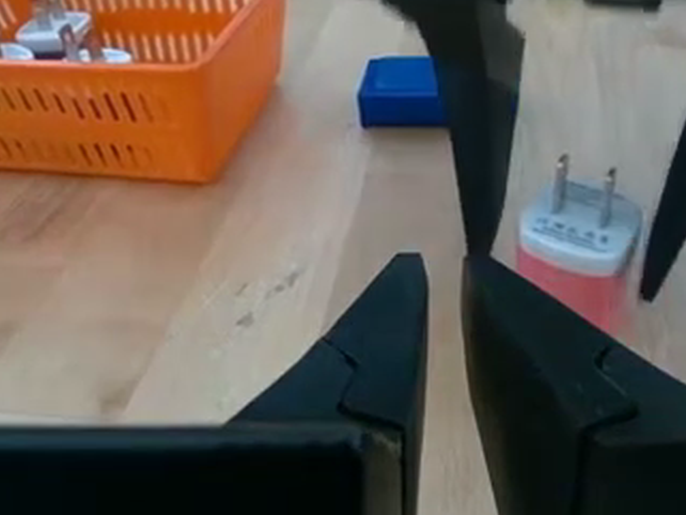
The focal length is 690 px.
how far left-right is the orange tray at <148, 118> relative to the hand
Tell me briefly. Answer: Around 90 millimeters to the left.
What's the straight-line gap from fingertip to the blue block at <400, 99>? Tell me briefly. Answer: Around 176 millimeters, I'd say.
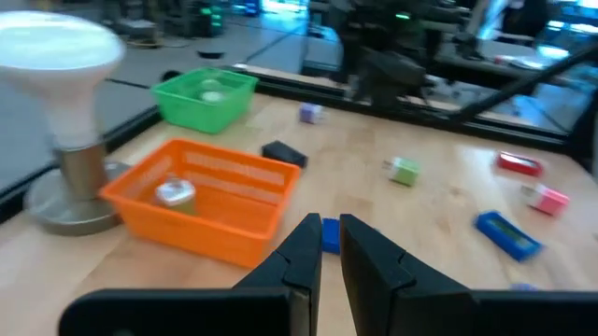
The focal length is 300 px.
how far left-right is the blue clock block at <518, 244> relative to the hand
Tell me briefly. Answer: Around 225 millimeters to the right.
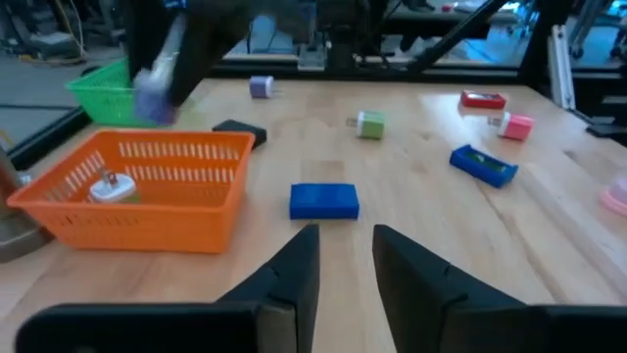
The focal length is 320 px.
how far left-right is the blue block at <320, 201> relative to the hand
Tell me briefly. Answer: Around 7 millimeters to the left.
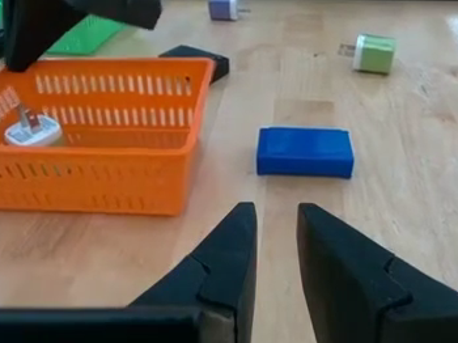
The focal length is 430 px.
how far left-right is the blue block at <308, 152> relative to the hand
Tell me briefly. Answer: Around 36 millimeters to the right.
